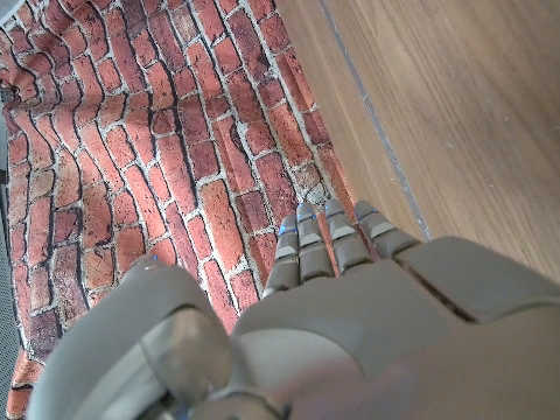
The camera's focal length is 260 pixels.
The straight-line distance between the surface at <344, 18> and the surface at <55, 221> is 757 mm.
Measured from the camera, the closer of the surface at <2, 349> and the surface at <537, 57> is the surface at <537, 57>.
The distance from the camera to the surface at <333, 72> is 418 mm.
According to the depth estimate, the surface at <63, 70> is 803 mm from the camera.
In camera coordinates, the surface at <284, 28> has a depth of 697 mm.
